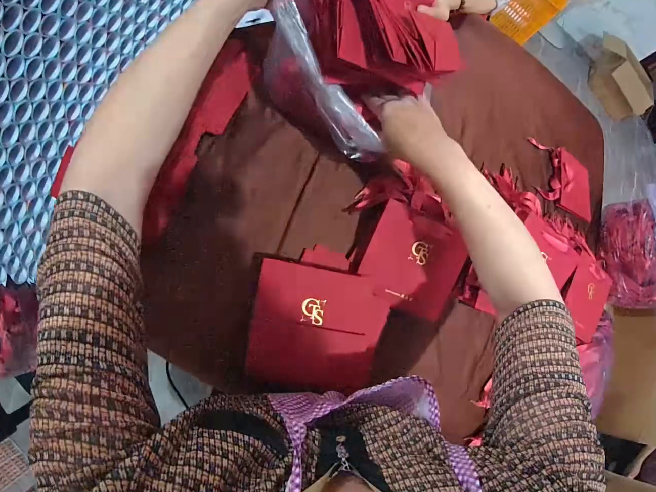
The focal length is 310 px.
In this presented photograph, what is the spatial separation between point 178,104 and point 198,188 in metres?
0.222

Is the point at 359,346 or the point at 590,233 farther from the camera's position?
the point at 590,233

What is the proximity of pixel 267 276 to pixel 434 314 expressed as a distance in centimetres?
24.8

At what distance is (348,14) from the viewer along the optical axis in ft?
0.821

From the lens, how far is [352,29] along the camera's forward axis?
255mm

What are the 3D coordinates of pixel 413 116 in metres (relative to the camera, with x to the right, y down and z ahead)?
(0.093, -0.142, 0.314)

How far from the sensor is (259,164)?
455mm

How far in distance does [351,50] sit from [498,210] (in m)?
0.221

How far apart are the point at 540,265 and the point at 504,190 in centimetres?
26.6

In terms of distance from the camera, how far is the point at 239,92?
45.1 centimetres

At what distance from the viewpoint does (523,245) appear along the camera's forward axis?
0.277 metres

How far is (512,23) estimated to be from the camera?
1167 millimetres

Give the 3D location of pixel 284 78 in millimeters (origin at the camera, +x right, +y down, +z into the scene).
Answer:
(-57, -208, 348)

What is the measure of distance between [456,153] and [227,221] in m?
0.314

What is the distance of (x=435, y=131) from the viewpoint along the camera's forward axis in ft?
1.001

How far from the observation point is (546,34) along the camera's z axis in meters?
1.287

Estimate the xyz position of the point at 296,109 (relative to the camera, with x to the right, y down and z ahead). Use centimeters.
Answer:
(-4.3, -17.9, 38.3)

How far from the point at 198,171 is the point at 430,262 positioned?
0.362 m

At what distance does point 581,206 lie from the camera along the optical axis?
20.48 inches
